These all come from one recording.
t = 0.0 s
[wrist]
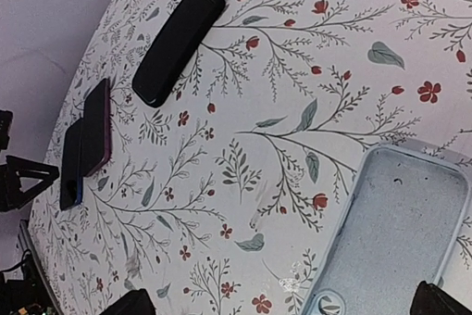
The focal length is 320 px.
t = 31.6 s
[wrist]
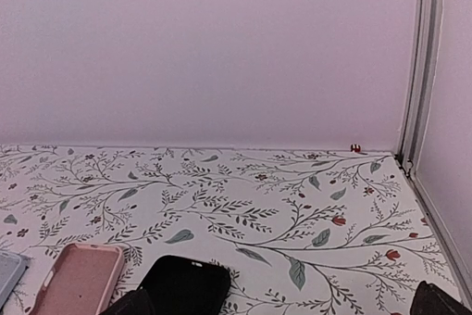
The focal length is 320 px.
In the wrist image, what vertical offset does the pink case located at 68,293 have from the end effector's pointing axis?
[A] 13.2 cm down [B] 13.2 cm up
A
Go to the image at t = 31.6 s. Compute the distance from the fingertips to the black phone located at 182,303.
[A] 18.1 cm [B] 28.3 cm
A
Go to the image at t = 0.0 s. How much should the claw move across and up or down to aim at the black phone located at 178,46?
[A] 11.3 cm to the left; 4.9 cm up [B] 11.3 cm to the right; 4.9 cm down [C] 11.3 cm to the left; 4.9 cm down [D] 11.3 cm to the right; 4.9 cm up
A
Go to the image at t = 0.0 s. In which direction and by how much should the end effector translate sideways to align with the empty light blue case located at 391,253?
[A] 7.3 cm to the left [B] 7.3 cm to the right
B
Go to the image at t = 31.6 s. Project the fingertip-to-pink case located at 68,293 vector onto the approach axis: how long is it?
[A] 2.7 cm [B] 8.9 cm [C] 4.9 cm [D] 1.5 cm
B
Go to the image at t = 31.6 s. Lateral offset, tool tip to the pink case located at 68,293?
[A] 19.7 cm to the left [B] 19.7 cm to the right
A
